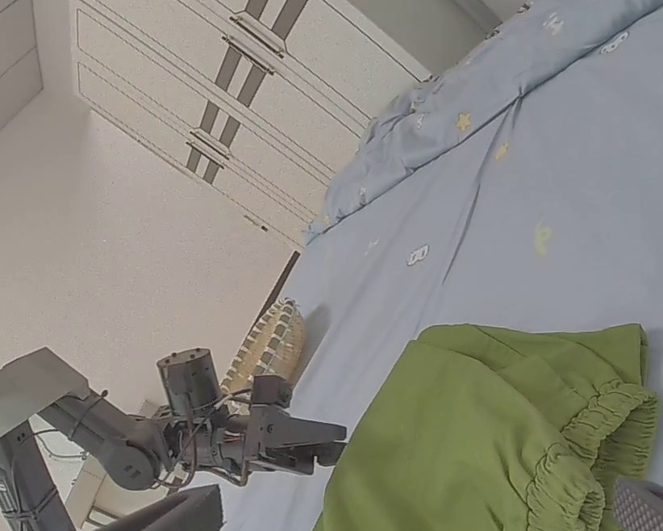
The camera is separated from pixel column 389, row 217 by 83.6 cm.
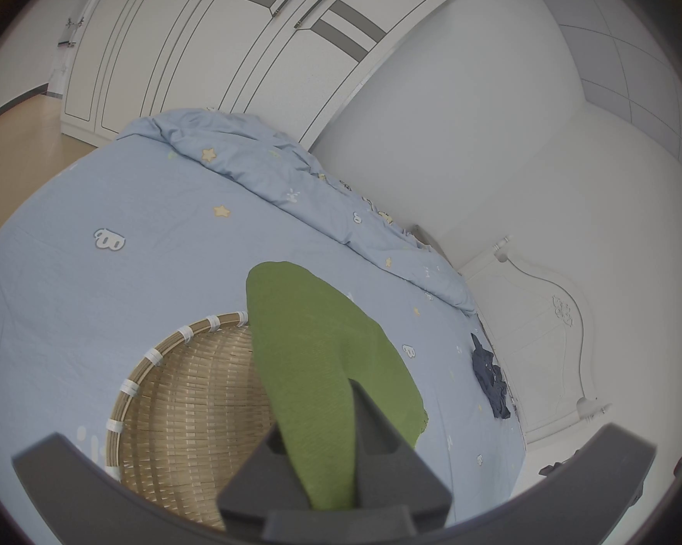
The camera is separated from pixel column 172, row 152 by 32.6 cm.
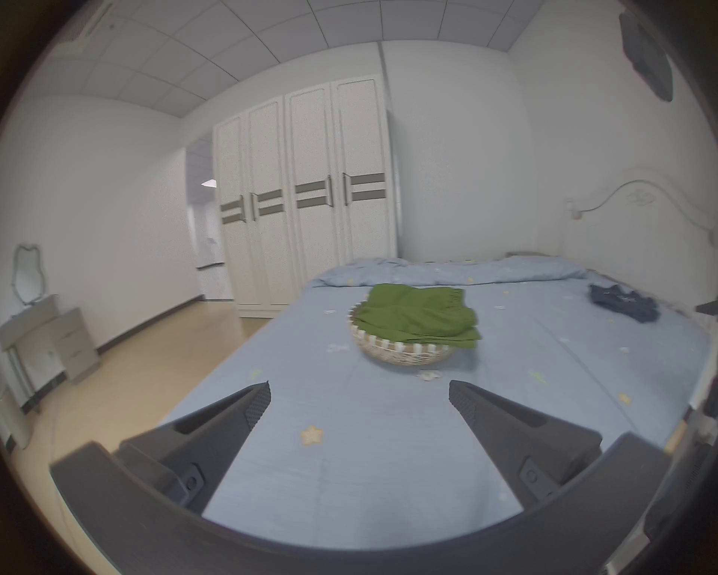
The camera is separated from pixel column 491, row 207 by 163.0 cm.
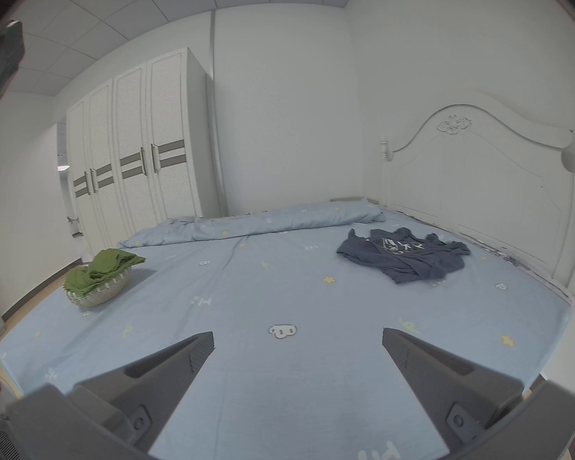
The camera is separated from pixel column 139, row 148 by 120.9 cm.
